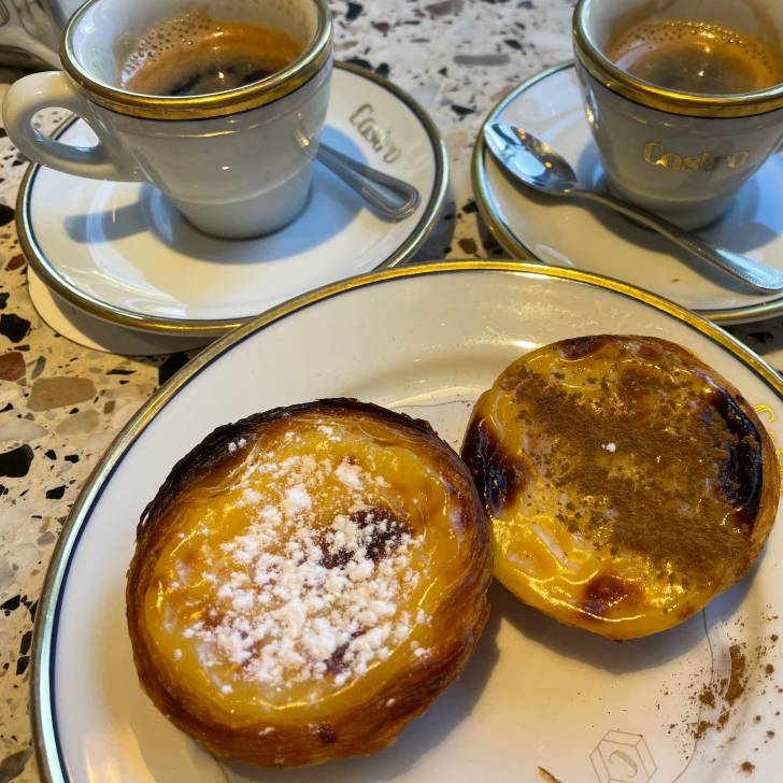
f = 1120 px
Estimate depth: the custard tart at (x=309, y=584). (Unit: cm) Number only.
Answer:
23.5
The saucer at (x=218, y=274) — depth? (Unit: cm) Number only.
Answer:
30.6
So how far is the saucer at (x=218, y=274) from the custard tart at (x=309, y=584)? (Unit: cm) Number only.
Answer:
10.8
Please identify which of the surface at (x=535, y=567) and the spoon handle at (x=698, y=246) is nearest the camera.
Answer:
surface at (x=535, y=567)
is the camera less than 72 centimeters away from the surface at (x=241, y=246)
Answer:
Yes.
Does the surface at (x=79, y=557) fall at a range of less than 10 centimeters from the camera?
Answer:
No.
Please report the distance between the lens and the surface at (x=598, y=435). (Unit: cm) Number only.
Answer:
26.6
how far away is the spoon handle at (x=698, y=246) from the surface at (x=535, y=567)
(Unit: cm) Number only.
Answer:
11.0
